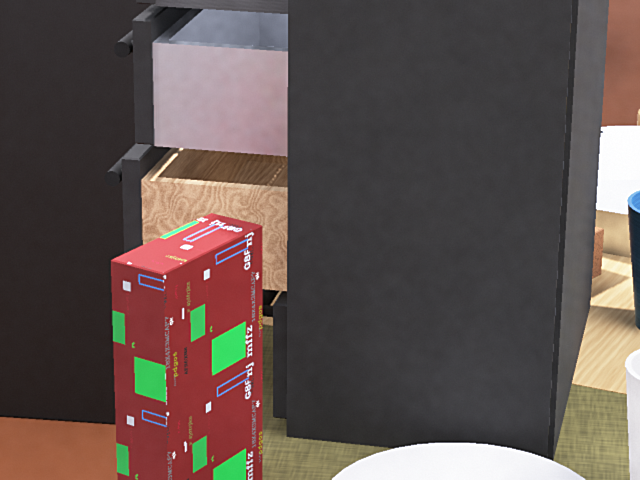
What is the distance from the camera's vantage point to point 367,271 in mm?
1231

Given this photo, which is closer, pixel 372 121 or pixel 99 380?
pixel 372 121

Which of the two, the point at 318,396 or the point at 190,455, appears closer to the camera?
the point at 190,455

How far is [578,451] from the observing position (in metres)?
1.27

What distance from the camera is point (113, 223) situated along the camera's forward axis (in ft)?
8.57

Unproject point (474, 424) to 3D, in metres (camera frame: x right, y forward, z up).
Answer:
(0.097, 1.252, -0.116)

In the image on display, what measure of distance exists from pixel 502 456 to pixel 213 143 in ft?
0.87

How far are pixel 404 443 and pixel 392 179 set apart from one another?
17.7cm

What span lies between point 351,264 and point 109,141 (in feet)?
4.53

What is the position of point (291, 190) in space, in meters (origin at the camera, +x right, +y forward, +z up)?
(-0.018, 1.224, 0.030)

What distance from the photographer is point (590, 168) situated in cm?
136.8

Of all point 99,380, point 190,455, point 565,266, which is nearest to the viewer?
point 190,455

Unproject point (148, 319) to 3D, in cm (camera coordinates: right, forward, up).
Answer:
(-9.5, 109.7, -4.4)

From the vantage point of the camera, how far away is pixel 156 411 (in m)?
1.11

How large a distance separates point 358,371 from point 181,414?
0.17 meters

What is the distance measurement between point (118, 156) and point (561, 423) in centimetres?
136.6

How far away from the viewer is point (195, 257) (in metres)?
1.10

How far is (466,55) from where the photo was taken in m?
1.17

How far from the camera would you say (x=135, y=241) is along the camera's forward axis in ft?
4.17

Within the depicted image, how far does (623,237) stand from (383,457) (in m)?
0.42

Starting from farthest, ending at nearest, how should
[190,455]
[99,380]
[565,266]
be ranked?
[99,380]
[565,266]
[190,455]

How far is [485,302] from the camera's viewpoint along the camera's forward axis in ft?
4.01
